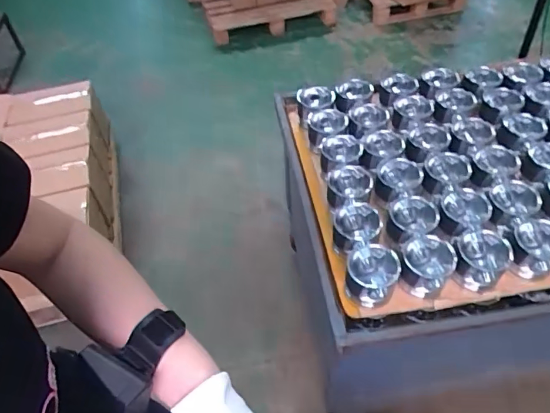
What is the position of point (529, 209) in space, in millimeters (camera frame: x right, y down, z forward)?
(499, 6, 892)

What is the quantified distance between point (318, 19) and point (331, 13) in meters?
0.089

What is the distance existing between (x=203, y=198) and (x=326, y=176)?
106.2 cm

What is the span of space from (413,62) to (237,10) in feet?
3.468

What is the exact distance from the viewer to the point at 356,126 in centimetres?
106.9

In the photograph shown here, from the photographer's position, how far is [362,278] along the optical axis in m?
0.858

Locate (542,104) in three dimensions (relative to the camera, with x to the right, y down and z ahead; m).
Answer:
(0.649, -0.248, 1.104)

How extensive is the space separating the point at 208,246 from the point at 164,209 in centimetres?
28.1

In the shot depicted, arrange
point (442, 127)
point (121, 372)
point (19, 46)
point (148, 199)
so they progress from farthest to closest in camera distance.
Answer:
point (19, 46)
point (148, 199)
point (442, 127)
point (121, 372)

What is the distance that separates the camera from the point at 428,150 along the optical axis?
3.328 feet

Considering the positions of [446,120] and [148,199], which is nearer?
[446,120]

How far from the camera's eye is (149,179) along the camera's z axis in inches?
81.98

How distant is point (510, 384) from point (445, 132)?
0.727m

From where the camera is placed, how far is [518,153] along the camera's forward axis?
1010 mm

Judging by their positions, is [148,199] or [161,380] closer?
[161,380]

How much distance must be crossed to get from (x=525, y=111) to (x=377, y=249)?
0.565 metres

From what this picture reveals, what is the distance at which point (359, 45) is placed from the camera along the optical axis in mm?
2745

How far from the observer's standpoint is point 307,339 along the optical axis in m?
1.467

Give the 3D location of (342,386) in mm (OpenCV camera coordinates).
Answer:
(168, 449, 1129)

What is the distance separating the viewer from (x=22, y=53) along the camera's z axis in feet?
8.190

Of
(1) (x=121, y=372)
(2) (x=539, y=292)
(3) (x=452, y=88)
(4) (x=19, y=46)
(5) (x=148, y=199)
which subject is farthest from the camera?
(4) (x=19, y=46)

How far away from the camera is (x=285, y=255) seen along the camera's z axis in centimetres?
174.3

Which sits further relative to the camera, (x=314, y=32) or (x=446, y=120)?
(x=314, y=32)
